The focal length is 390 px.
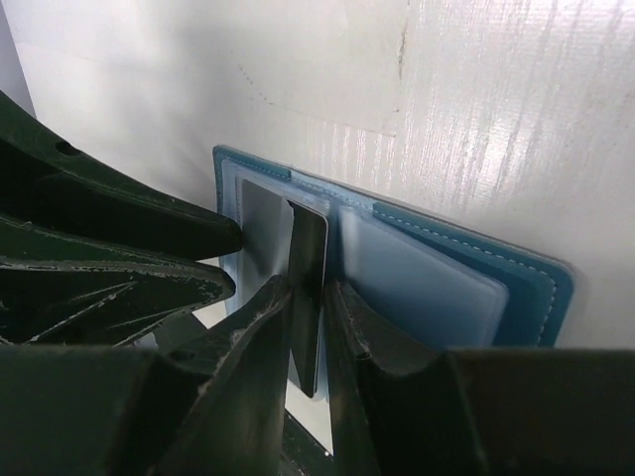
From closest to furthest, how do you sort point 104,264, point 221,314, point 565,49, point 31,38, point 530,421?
point 530,421
point 565,49
point 104,264
point 221,314
point 31,38

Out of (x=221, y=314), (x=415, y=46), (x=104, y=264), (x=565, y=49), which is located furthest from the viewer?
(x=221, y=314)

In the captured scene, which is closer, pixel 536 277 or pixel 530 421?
pixel 530 421

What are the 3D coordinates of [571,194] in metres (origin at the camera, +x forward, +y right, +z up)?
(0.084, 0.056, 0.009)

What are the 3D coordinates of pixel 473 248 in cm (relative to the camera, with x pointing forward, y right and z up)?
(10.3, 4.2, -0.4)

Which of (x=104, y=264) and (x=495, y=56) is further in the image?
(x=104, y=264)

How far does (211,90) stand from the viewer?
0.178m

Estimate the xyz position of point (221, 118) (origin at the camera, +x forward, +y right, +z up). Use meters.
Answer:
(0.179, -0.043, 0.054)

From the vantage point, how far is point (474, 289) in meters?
0.103

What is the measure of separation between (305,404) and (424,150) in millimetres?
153

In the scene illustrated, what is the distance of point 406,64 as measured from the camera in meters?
0.103

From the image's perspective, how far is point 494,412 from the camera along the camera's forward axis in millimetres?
30

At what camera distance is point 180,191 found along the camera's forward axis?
0.240 metres

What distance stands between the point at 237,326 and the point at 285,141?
0.272 ft

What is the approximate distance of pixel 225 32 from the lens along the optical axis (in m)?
0.157

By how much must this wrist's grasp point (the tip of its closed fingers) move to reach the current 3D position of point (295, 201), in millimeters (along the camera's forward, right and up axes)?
(-3, -5, 31)

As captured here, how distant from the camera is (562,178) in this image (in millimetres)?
84

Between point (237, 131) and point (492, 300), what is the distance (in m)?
0.125

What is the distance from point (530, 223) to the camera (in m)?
0.092

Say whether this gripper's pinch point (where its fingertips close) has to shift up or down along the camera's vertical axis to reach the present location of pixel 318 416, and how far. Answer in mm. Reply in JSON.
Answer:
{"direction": "down", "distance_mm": 74}

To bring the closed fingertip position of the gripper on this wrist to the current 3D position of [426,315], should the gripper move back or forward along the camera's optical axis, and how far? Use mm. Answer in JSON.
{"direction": "back", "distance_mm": 31}

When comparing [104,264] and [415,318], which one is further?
[104,264]

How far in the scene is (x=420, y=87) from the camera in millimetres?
103

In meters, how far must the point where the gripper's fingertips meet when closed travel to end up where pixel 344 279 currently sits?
0.016

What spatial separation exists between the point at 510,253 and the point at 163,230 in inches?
5.23

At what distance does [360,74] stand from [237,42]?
0.214 feet

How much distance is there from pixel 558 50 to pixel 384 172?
2.09 inches
